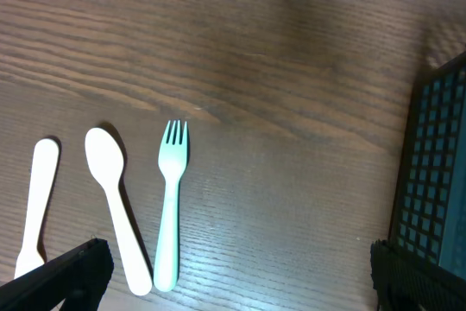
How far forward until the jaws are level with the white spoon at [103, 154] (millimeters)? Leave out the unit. 162
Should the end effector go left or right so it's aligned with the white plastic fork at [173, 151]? left
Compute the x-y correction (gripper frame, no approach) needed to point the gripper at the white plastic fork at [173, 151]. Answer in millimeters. left 59, down 37
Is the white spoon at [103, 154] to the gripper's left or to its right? left
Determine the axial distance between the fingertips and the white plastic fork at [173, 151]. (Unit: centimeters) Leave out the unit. 16.1
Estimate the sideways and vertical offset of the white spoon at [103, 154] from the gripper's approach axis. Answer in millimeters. left 123, down 40
